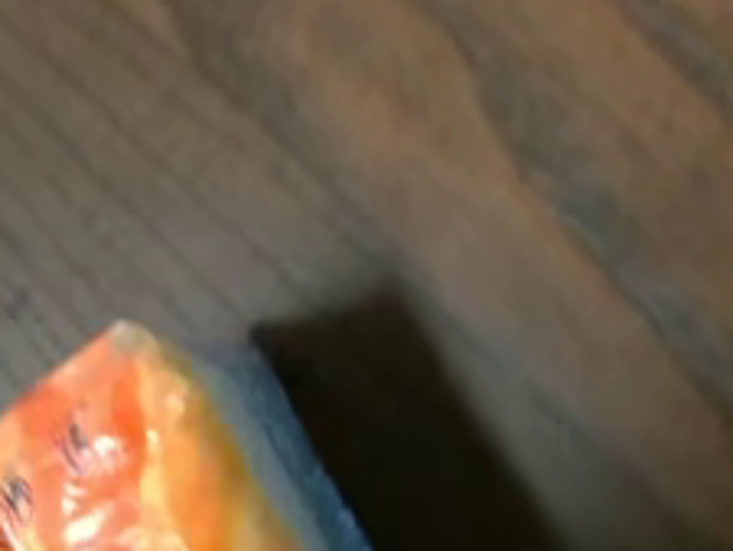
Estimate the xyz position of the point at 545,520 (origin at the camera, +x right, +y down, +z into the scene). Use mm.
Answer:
(17, 24, 104)

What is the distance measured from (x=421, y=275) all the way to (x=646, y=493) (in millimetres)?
31

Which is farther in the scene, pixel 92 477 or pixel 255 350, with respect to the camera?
pixel 255 350

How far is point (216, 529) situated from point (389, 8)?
0.198 feet

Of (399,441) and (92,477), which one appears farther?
(399,441)

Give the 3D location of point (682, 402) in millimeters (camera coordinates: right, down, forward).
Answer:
(29, 12, 102)

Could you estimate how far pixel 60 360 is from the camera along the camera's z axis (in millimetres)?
123

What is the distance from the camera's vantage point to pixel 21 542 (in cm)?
8.7

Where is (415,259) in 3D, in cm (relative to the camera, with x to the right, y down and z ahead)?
(0.5, -0.1, 11.2)

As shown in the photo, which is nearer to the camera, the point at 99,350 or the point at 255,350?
the point at 99,350

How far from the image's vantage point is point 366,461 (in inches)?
4.34

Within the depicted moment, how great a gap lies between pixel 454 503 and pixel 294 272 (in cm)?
3.0

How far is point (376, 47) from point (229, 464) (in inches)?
2.04

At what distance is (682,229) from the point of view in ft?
0.34

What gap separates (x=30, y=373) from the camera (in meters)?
0.12

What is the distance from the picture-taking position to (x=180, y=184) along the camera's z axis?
12.1 centimetres

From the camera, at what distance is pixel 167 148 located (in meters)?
0.12

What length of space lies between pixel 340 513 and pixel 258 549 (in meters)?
0.02

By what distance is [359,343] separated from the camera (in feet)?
0.37

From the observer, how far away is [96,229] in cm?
12.4

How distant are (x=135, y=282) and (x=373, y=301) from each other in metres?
0.03
